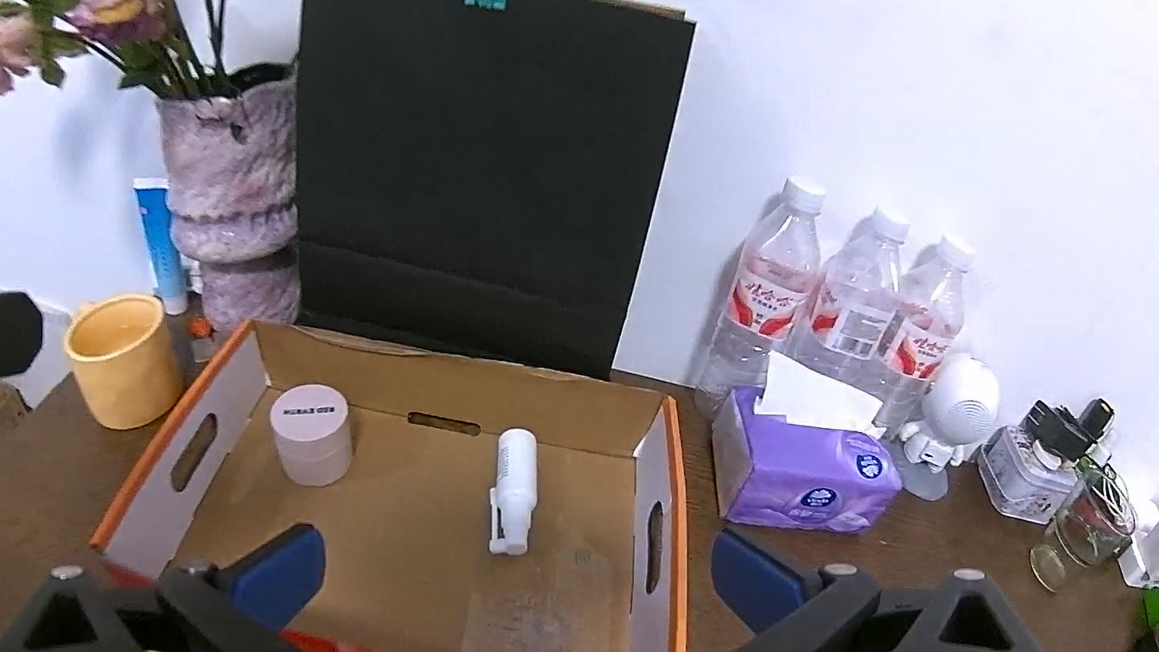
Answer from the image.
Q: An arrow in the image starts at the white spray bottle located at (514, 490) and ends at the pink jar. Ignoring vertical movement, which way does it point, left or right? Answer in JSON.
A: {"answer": "left"}
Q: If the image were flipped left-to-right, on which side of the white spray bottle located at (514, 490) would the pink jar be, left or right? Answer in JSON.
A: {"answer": "right"}
